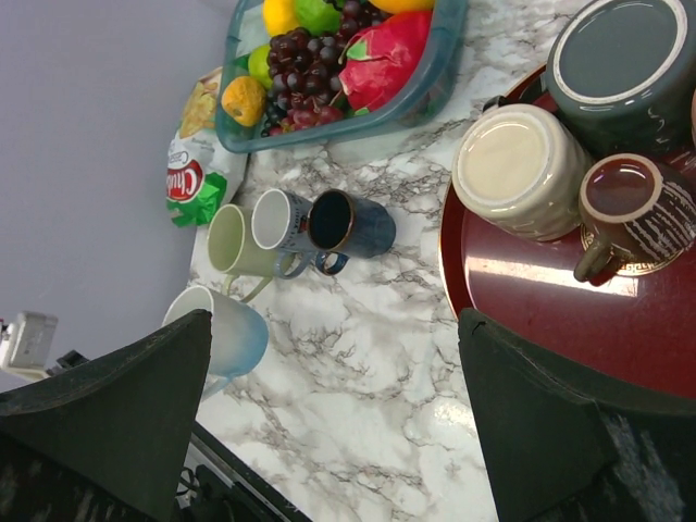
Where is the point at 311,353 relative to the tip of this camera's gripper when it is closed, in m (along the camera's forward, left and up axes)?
(0.383, 0.043, -0.093)

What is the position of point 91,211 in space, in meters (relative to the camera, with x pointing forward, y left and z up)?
(0.676, 0.414, 0.083)

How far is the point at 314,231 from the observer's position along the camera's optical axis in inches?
17.55

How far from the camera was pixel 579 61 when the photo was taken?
0.883 ft

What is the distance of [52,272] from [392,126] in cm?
56.1

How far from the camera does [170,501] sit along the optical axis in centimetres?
11.3

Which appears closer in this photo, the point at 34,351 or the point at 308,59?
the point at 34,351

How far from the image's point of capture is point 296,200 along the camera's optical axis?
470 millimetres

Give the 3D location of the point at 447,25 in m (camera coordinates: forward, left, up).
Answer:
(0.358, -0.082, 0.201)

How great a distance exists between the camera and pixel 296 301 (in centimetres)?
56.3

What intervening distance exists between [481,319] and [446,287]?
26.4cm

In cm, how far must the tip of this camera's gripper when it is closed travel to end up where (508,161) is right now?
20.9

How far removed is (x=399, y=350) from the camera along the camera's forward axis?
1.460 ft

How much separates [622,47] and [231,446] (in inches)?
25.31

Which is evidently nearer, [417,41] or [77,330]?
[417,41]

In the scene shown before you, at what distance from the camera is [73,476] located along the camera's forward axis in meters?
0.075

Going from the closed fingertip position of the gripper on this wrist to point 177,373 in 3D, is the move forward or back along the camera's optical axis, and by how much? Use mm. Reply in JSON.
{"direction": "back", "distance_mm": 31}

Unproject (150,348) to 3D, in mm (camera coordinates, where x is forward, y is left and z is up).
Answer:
(106, 50, -21)

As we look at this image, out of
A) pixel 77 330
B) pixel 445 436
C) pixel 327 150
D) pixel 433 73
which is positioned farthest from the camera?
pixel 77 330

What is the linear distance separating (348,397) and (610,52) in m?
0.395

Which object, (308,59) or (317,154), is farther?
(317,154)

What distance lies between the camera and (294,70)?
47.8cm

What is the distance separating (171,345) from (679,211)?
11.02 inches

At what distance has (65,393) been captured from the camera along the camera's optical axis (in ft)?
0.259

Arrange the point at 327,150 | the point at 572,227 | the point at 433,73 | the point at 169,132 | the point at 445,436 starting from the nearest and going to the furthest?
the point at 572,227
the point at 433,73
the point at 445,436
the point at 327,150
the point at 169,132

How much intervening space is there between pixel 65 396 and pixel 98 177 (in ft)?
2.337

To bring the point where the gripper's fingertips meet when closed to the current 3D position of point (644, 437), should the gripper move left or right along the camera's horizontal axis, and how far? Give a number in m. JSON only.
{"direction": "right", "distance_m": 0.043}
